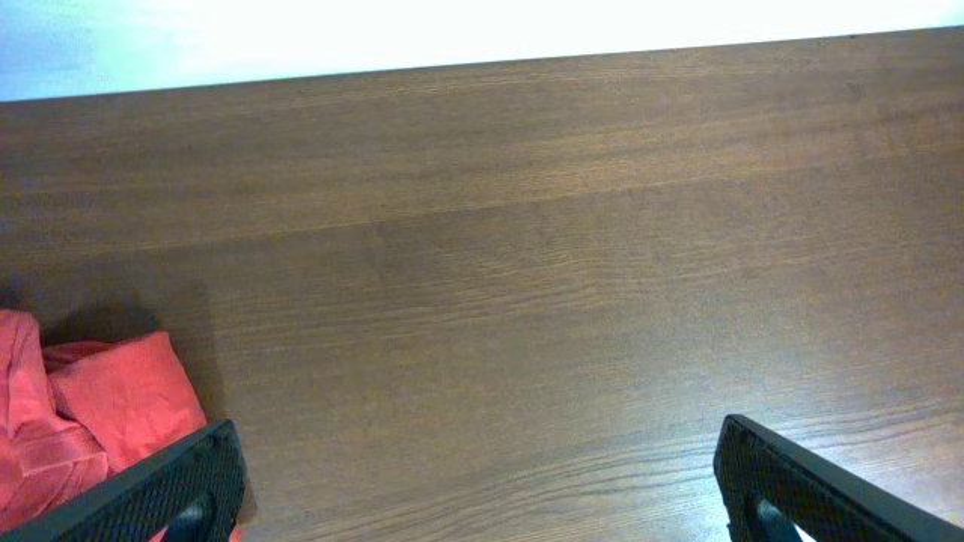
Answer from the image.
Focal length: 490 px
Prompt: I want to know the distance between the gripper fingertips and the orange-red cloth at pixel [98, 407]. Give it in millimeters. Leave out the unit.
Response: 373

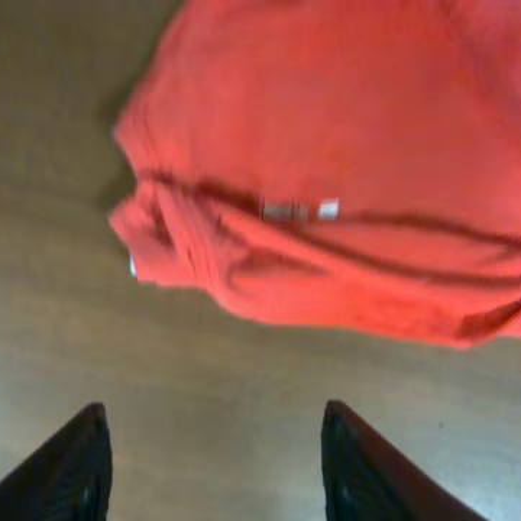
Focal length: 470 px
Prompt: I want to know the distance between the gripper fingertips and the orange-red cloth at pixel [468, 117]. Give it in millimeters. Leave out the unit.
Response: 420

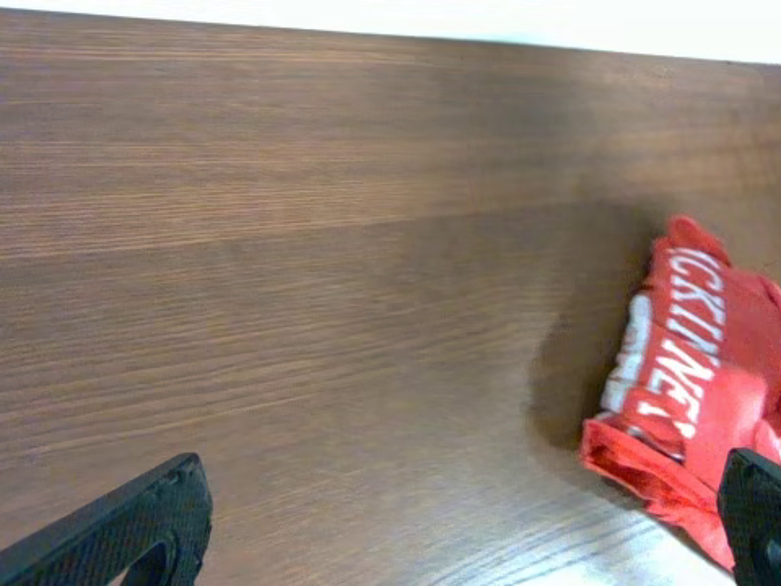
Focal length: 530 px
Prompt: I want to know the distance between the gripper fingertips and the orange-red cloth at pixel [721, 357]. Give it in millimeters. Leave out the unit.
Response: 376

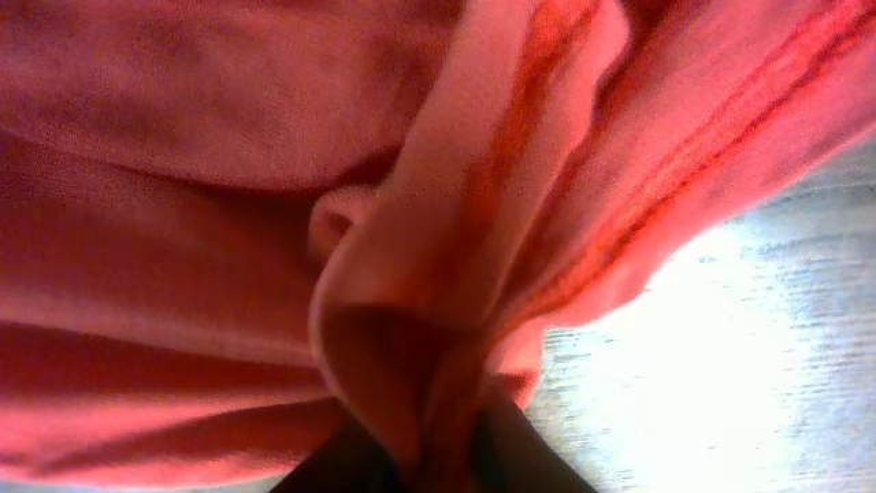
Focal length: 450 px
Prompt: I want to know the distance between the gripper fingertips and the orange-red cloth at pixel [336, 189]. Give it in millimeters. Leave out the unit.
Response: 50

